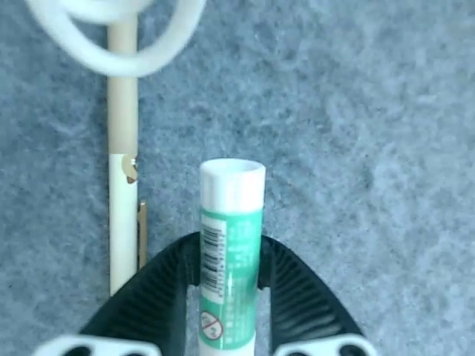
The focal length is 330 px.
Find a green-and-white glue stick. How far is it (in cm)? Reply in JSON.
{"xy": [231, 215], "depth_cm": 10.7}
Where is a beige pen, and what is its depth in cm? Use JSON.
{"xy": [122, 186], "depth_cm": 13.2}
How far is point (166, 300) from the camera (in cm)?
9.1
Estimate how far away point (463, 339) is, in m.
0.167
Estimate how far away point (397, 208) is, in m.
0.155
